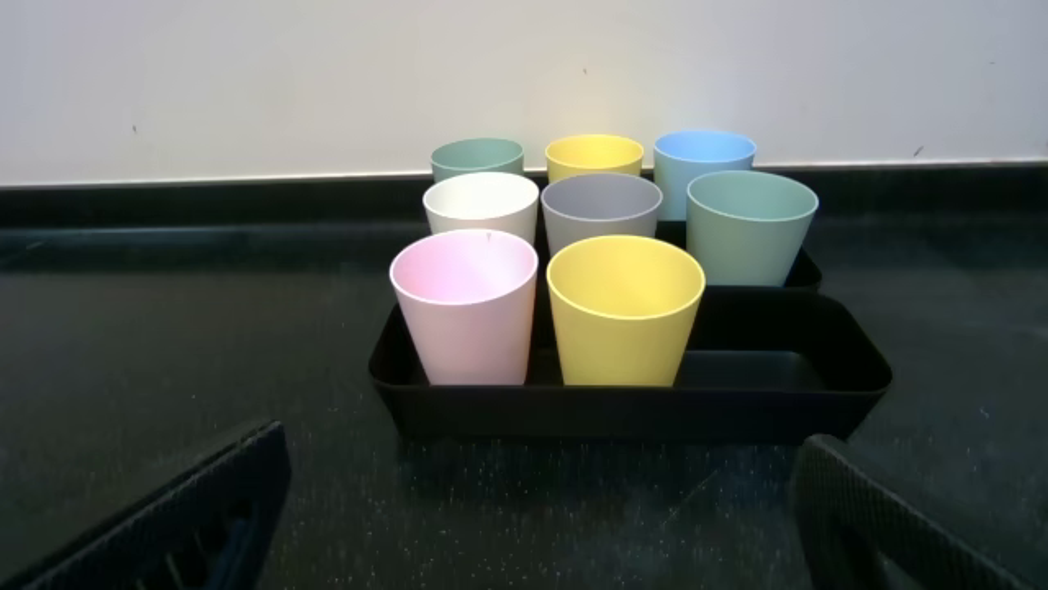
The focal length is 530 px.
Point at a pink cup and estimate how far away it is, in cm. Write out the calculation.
Position in the image: (464, 272)
Edges: (464, 230), (464, 384)
Apparent size = 384 - 230 = 154 px
Physical size ≈ 8.5 cm
Distance = focal length × physical size / apparent size = 530 × 8.5 / 154 = 29.3 cm
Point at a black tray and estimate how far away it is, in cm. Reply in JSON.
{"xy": [762, 349], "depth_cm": 33.4}
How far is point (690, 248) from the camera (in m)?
0.360
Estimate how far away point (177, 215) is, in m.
0.532
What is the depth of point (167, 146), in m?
0.514
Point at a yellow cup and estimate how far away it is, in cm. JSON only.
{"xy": [627, 281], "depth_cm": 29.8}
